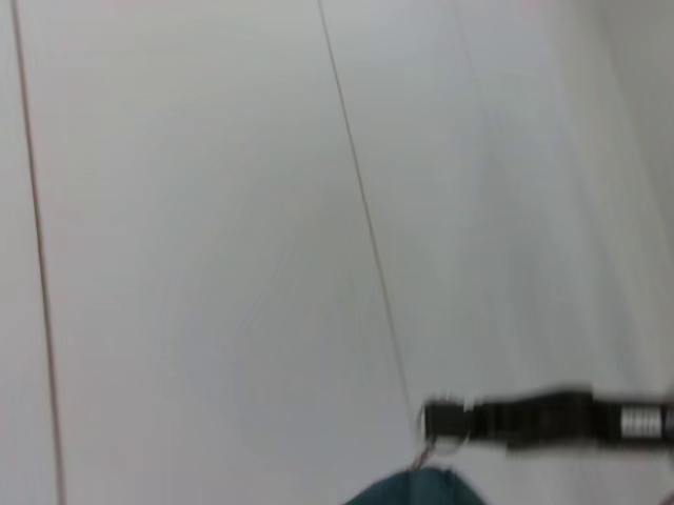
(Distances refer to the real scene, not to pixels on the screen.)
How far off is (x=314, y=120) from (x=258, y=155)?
0.11m

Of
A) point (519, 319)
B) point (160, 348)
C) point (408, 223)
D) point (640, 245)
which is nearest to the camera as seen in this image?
point (160, 348)

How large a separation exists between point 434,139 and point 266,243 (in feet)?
1.21

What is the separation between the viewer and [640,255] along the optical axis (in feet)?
4.27

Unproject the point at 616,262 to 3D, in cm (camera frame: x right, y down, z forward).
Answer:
(53.0, 1.3, 119.8)

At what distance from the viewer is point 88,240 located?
487 millimetres

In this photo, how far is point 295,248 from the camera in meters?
0.63

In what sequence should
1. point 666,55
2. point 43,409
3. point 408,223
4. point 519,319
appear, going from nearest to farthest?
point 43,409
point 408,223
point 519,319
point 666,55

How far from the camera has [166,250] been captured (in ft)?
1.74

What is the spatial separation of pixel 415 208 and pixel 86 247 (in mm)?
429

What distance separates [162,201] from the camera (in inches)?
21.38

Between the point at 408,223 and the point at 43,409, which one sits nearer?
the point at 43,409

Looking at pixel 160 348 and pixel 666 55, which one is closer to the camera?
pixel 160 348

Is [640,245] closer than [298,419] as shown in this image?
No

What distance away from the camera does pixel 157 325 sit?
19.87 inches

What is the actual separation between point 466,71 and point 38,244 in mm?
741

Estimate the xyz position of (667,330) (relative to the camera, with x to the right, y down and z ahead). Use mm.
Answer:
(666, 150, 1280)

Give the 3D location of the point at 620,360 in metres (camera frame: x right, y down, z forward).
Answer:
(0.487, 0.177, 1.086)

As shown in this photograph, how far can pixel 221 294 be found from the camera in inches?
21.86

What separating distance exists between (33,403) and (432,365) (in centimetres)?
43.6

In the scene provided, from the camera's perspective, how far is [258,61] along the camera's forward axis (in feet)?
2.23

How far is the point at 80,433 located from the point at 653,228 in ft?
4.30

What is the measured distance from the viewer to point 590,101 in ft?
4.46
